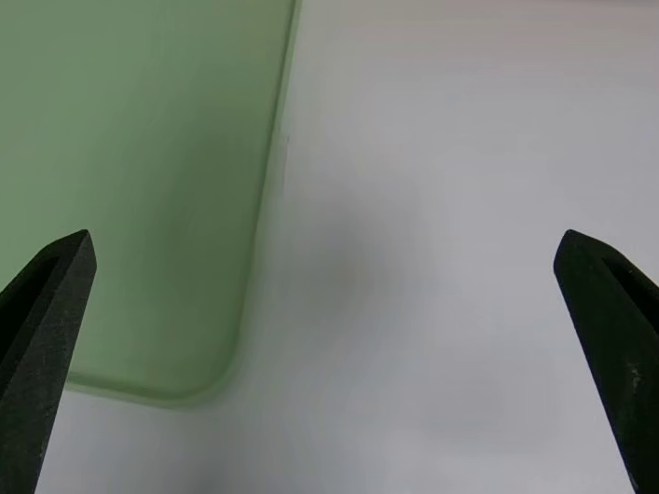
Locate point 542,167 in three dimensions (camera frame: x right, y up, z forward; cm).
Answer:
(10.0, 3.7, 30.1)

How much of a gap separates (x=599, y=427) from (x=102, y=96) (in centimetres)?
29.1

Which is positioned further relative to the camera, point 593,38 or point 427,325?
point 593,38

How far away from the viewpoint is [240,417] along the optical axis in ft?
0.91

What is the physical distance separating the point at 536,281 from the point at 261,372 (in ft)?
0.44

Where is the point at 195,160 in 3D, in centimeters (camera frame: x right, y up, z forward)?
(-6.9, 4.4, 30.6)

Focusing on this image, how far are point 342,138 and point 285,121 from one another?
3.0 cm

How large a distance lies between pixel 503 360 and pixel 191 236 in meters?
0.16

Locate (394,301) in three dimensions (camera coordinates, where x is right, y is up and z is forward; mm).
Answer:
(30, -26, 288)

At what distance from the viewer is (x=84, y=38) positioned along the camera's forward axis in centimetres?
32.4

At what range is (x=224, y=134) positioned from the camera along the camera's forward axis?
0.31 m

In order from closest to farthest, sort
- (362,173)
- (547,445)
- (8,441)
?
(8,441) → (547,445) → (362,173)

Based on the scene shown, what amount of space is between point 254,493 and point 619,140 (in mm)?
238

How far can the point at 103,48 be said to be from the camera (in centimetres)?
32.2

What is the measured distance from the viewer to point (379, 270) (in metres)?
0.29

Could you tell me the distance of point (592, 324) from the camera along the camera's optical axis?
108 millimetres

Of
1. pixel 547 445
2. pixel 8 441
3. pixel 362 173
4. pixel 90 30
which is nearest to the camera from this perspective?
pixel 8 441

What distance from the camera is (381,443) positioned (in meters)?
0.27

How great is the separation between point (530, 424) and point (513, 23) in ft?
0.64

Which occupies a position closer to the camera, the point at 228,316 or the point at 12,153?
the point at 228,316

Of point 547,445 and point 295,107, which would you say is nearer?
point 547,445

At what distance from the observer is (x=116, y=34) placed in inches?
12.75

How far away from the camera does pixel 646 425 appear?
0.09 m
